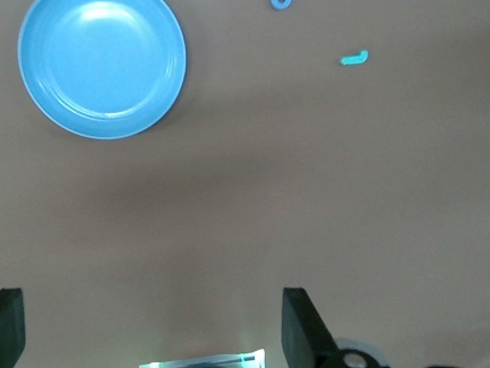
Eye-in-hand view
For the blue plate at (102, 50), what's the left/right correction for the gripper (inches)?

3.4 in left

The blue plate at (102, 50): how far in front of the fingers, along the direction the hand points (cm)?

38.1 cm

